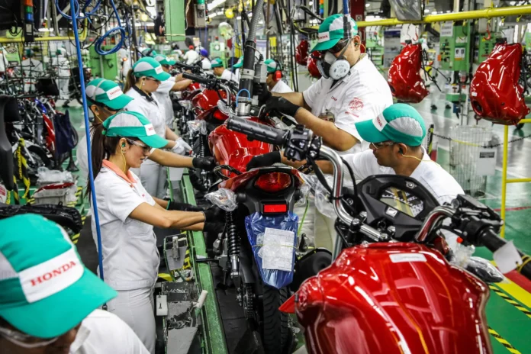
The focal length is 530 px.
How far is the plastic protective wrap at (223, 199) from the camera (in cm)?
339.6
